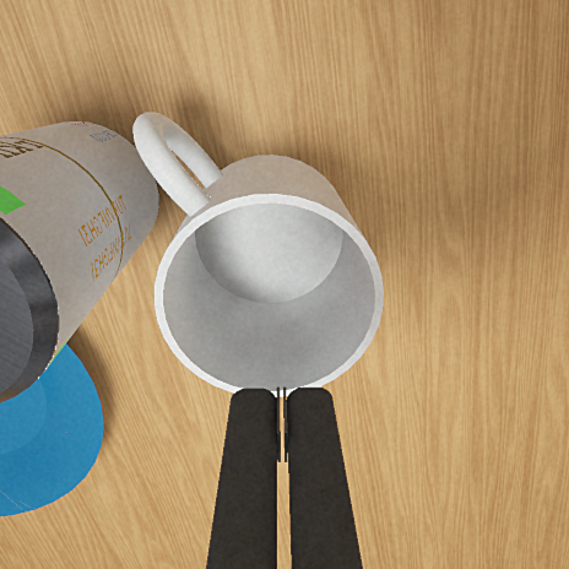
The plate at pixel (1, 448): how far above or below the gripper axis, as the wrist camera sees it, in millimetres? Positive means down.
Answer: 127
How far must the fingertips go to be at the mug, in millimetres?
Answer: 115
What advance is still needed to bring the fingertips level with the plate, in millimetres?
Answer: 113
